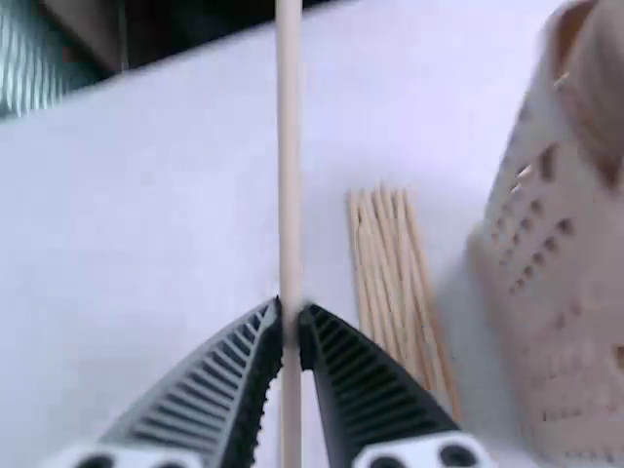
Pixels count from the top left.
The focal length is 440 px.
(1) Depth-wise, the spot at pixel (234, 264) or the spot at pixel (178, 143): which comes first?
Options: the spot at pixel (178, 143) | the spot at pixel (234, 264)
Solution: the spot at pixel (234, 264)
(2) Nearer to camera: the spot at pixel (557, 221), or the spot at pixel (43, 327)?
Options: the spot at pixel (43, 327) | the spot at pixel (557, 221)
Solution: the spot at pixel (557, 221)
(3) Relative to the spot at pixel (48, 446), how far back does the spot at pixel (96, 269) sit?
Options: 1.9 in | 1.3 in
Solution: 1.9 in
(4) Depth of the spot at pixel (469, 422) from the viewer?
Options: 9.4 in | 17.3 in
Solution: 9.4 in
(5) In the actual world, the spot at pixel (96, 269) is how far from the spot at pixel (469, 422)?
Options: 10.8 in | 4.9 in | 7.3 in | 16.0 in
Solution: 10.8 in
